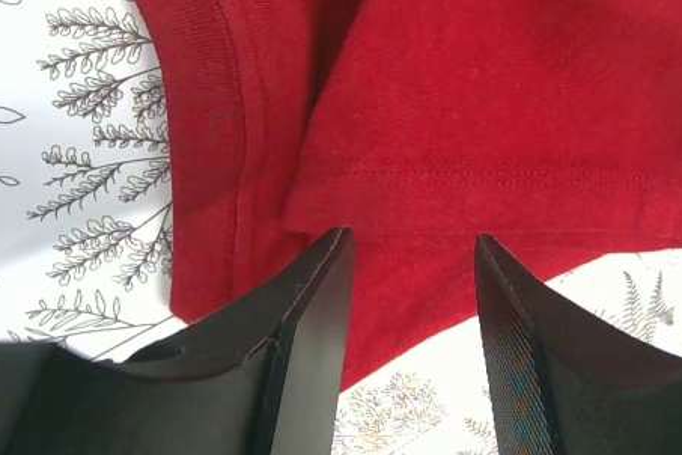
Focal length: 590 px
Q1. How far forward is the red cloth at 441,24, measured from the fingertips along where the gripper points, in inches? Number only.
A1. 2.1

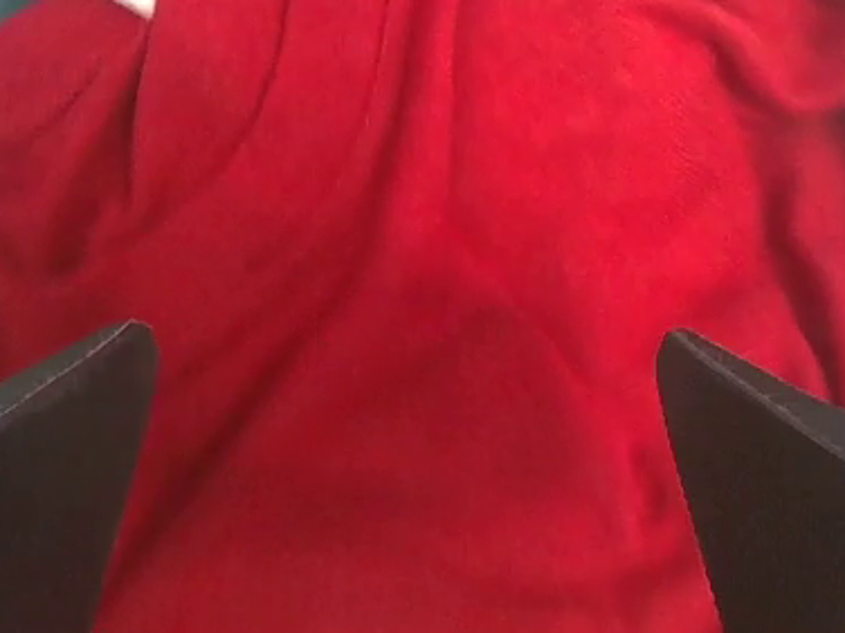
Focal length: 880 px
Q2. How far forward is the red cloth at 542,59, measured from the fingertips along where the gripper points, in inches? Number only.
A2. 2.7

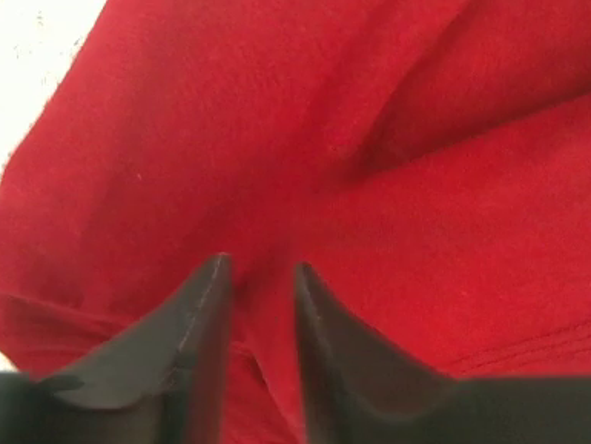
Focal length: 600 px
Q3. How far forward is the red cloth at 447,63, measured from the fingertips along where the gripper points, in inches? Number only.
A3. 2.4

